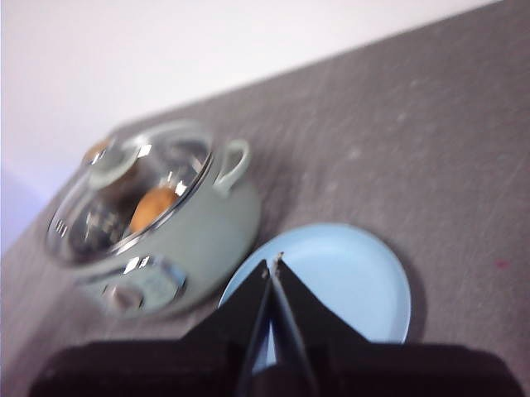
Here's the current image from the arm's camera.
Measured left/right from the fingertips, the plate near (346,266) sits 7.9 cm to the right.
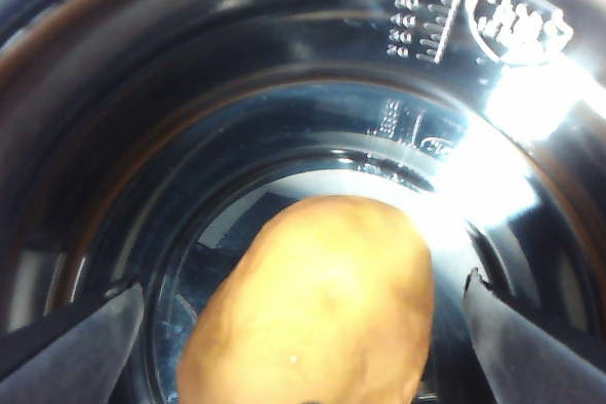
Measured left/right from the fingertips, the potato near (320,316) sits 0.4 cm to the right.
